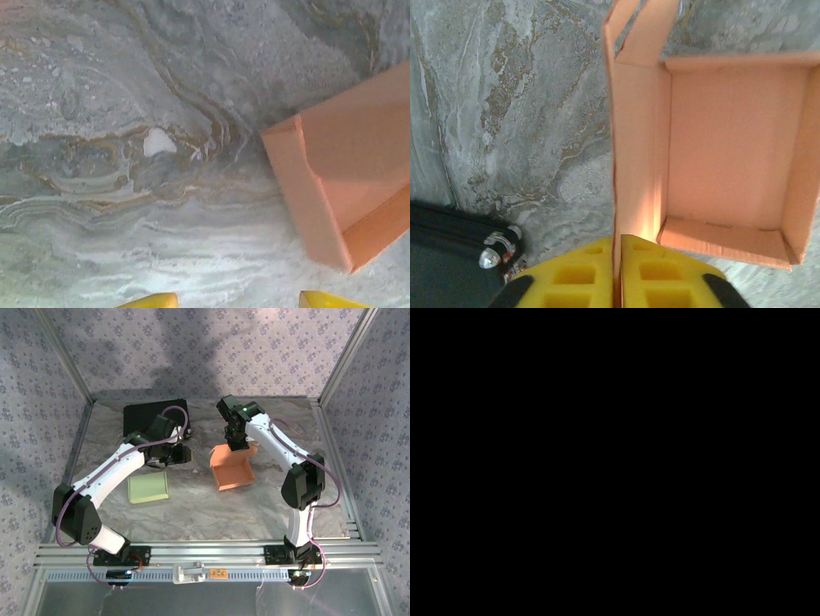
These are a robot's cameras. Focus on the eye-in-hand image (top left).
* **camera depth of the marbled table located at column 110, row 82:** 0.237 metres
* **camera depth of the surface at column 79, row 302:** 0.235 metres
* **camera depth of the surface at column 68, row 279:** 0.232 metres
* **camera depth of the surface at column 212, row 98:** 0.261 metres
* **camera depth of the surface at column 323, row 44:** 0.291 metres
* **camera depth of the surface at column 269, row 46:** 0.275 metres
